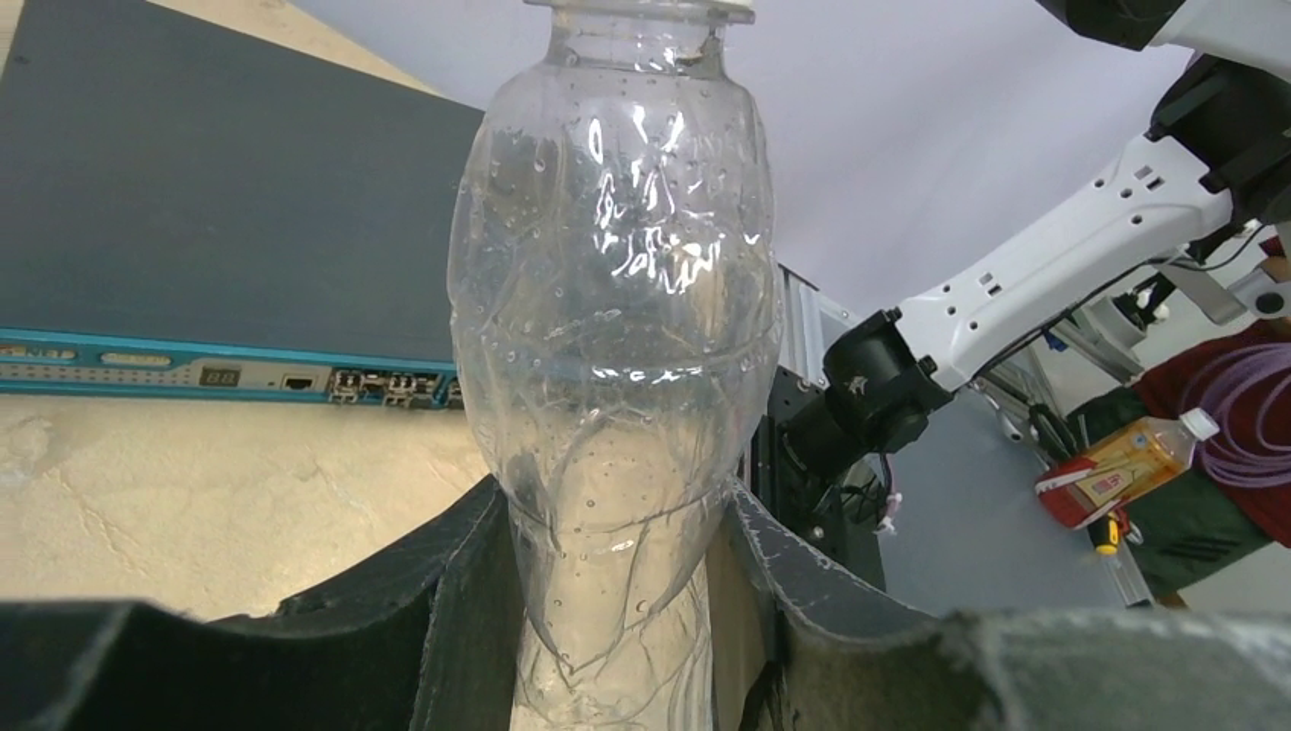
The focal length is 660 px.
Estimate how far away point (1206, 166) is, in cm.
37.7
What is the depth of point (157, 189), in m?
0.345
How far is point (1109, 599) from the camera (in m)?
0.729
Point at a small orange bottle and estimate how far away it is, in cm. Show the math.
Pixel: (1141, 457)
Endpoints: (1112, 434), (1145, 492)
Apparent size = sqrt((1145 - 1112)**2 + (492 - 434)**2) = 67 px
Real size ~ 6.9 cm
Distance = focal length * real size / apparent size = 660 * 6.9 / 67 = 68.0 cm
